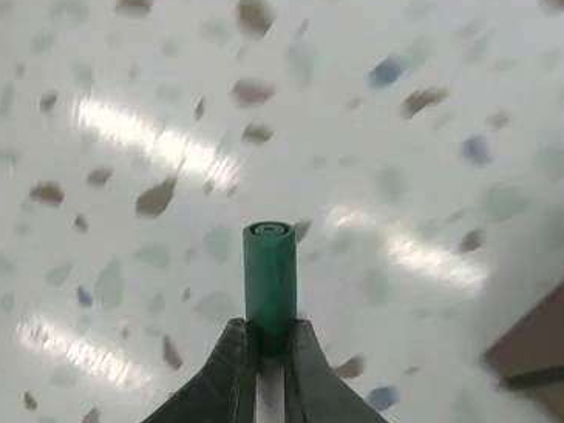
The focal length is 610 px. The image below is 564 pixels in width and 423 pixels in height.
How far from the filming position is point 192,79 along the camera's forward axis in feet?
1.018

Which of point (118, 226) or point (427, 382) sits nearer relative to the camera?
point (427, 382)

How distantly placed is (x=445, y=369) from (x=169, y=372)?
0.447 ft

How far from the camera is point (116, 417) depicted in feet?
0.993

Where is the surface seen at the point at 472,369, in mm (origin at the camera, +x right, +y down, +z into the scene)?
(91, 76, 285)

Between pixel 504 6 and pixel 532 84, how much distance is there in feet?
0.128

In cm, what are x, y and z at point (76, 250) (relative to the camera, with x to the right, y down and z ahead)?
(-10.6, 2.0, 31.1)

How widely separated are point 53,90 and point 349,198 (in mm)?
163

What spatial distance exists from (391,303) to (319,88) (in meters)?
0.110

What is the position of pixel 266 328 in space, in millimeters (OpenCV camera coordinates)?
(-3, 26, 134)

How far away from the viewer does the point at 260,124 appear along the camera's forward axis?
30.5 centimetres

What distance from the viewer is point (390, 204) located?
0.295m

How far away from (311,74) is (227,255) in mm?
98

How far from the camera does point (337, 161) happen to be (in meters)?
0.299

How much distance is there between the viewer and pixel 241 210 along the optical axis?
0.993 ft

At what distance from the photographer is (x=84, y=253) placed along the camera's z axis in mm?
311

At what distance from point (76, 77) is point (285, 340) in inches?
9.16

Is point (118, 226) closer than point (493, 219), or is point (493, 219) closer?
point (493, 219)

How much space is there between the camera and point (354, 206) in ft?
0.973

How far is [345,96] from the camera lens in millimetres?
301
